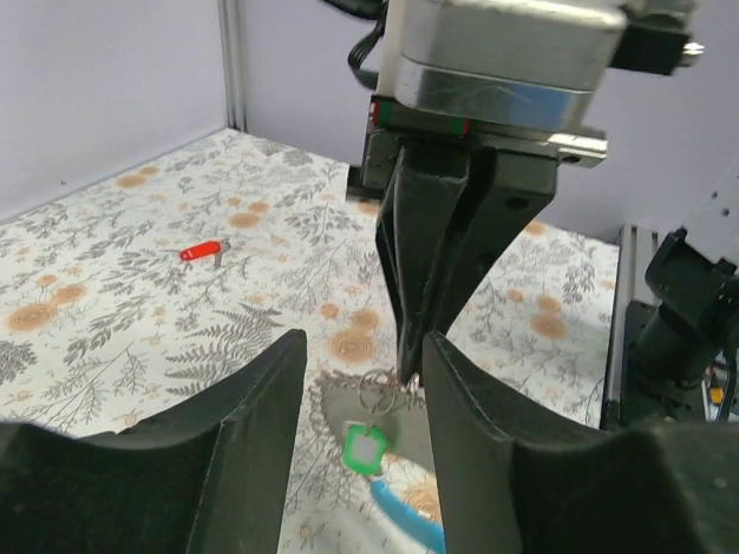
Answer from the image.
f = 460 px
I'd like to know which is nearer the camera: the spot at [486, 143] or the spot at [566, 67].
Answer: spot at [566, 67]
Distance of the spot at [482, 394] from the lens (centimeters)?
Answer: 9.2
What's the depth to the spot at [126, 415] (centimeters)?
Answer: 37.1
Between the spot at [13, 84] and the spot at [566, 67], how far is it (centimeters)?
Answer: 68.8
